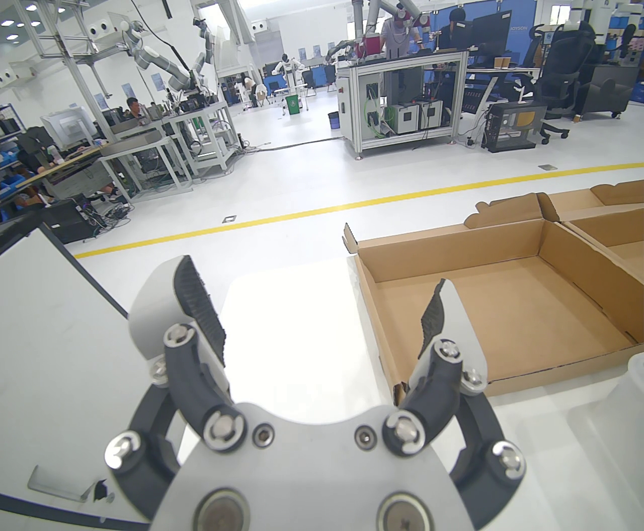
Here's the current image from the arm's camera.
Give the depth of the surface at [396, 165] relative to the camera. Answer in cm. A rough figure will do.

Around 256 cm

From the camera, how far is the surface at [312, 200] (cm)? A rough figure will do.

Around 229 cm

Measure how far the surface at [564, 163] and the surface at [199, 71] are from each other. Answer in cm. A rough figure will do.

Around 458 cm

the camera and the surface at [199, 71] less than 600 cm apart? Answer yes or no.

Yes

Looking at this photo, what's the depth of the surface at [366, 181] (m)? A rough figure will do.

Around 2.38 m

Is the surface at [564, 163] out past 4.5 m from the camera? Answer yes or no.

No

